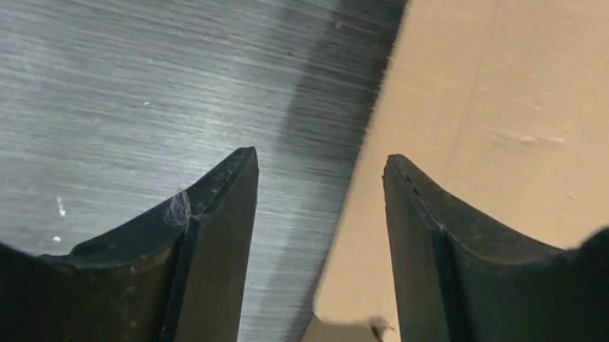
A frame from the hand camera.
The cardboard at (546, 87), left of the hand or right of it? Right
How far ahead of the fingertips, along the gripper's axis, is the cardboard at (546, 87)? 0.063 m
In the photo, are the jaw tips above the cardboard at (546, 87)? No
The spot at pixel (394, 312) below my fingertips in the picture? Yes
